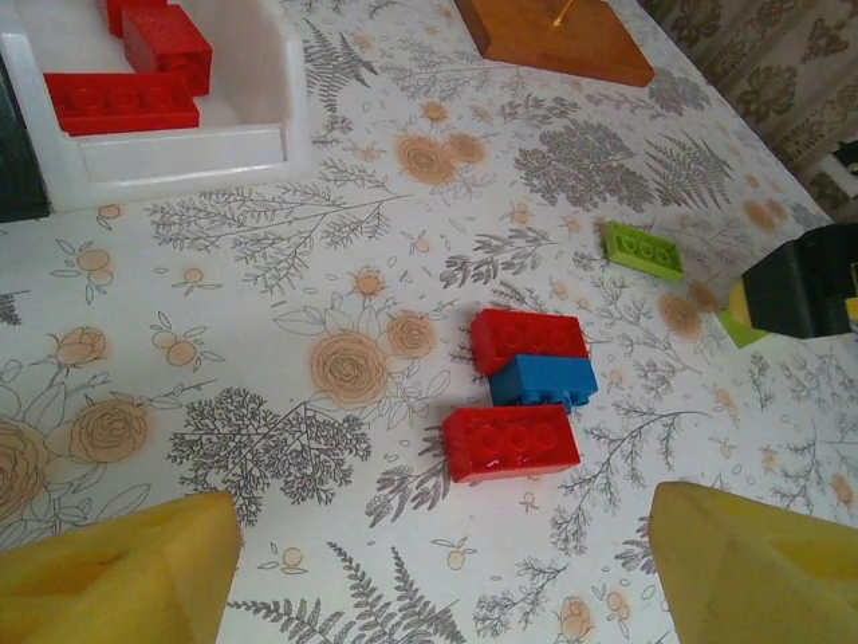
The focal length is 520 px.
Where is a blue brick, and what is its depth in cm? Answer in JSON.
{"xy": [531, 379], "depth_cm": 26.6}
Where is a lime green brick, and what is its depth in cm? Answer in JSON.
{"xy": [636, 248], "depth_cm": 39.1}
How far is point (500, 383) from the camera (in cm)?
28.1
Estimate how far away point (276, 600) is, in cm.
20.3
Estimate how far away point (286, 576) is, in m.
0.209
